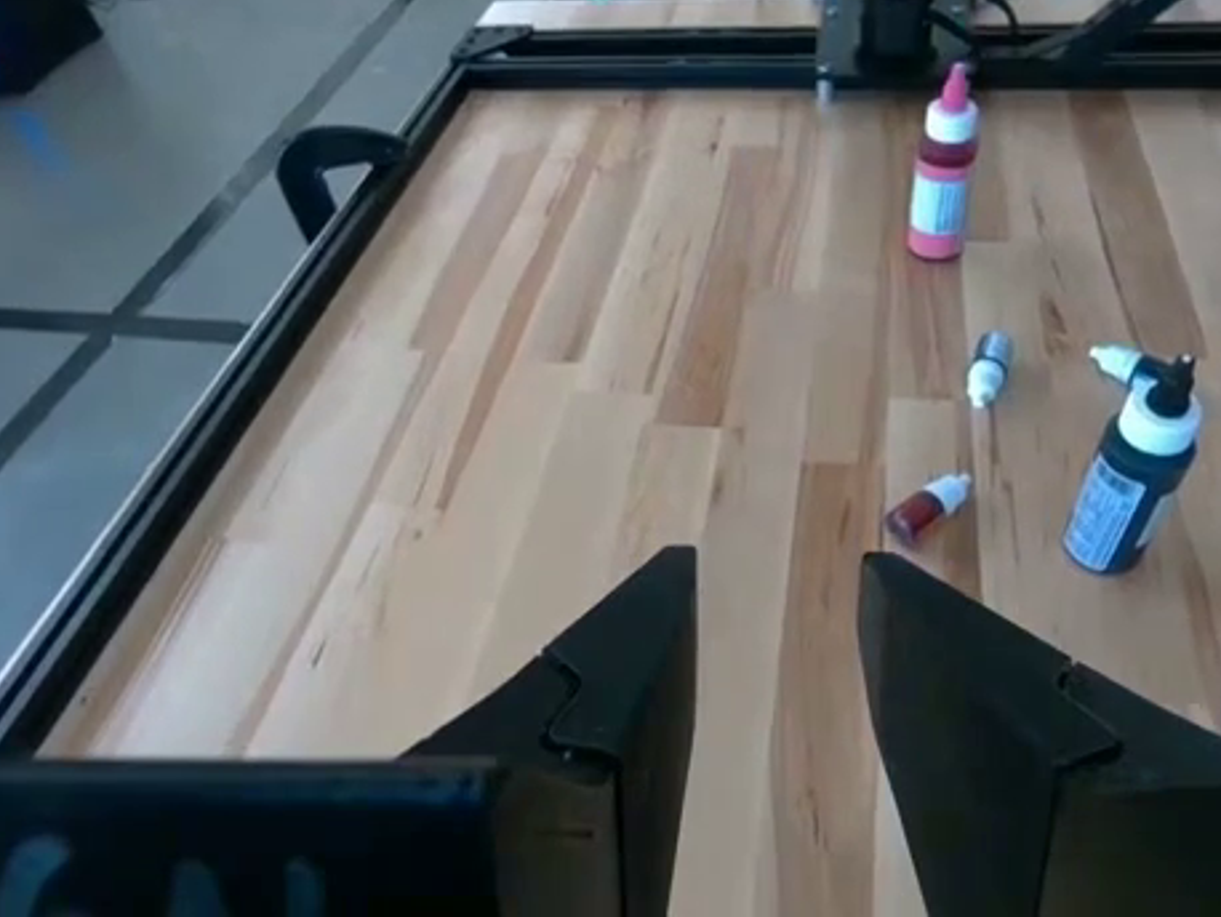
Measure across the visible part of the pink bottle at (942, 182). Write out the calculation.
Physical size ~ 11.3 cm
Edge pixels: (931, 260), (960, 62)
Size in pixels = sqrt((960 - 931)**2 + (260 - 62)**2) = 200 px
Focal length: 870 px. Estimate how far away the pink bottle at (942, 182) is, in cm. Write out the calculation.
Depth = focal length * physical size / size in pixels = 870 * 11.3 / 200 = 49.2 cm
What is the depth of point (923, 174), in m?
0.51
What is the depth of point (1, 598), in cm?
140.9
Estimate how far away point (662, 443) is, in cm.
46.0
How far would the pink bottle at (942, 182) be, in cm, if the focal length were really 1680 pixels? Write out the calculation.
Depth = focal length * physical size / size in pixels = 1680 * 11.3 / 200 = 94.9 cm
